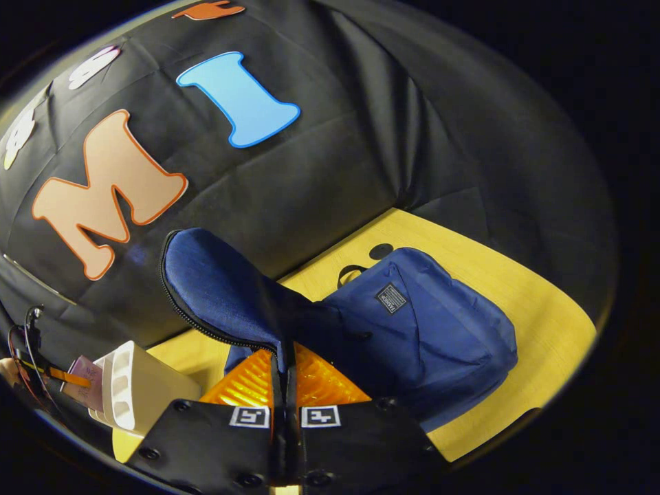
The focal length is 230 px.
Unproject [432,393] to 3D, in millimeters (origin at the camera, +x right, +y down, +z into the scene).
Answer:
(129, 181, 177)

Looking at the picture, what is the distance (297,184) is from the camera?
0.47 m

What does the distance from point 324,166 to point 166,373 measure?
61.2 centimetres

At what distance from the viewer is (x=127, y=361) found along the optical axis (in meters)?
0.24

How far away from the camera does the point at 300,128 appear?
414mm

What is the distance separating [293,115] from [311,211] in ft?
0.86

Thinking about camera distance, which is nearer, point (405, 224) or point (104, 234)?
point (104, 234)

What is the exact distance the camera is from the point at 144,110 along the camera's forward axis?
243 mm

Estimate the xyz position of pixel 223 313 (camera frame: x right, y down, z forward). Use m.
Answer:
(-0.059, 0.042, 0.108)

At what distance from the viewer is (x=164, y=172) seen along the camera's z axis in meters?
0.33

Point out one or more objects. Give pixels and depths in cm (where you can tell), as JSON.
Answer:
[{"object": "blue schoolbag", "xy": [432, 330]}, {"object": "yellow table", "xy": [528, 309]}, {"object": "bookshelf", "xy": [136, 392], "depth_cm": 16.3}]

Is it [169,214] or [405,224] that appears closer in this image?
[169,214]

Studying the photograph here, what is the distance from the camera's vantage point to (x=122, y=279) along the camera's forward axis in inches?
13.92

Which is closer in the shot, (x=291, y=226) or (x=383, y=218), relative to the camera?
(x=291, y=226)

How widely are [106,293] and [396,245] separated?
2.540 feet

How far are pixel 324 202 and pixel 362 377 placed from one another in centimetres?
42.5

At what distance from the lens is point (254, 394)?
72mm

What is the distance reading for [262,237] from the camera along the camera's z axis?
49.4cm
